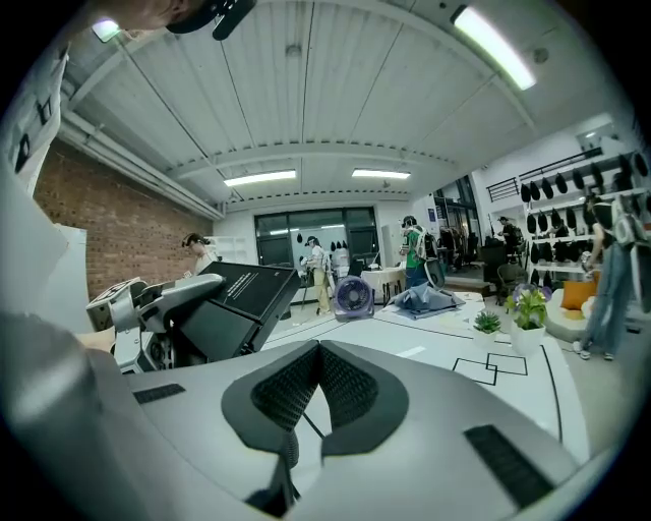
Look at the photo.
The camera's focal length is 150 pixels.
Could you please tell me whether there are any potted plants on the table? Yes, there are.
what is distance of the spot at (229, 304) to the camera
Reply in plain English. 0.15m from the camera.
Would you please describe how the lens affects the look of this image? The wide fisheye lens bends straight lines and leaves the corners dark.
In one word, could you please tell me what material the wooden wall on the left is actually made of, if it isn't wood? Brick
